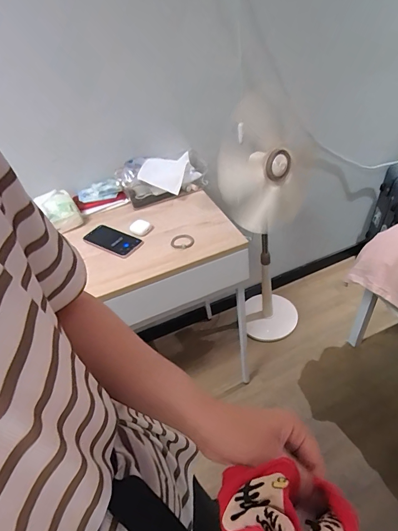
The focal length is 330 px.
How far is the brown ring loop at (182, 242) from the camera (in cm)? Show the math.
Edges: (170, 242), (194, 242)
Actual size across the view ≈ 6.1 cm
Size in pixels = 194 - 170 = 24 px
Depth = focal length * actual size / size in pixels = 330 * 6.1 / 24 = 83.9 cm
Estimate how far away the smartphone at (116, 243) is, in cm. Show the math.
Edges: (89, 231), (135, 250)
Actual size across the view ≈ 12.6 cm
Size in pixels = sqrt((135 - 89)^2 + (250 - 231)^2) = 50 px
Depth = focal length * actual size / size in pixels = 330 * 12.6 / 50 = 83.2 cm
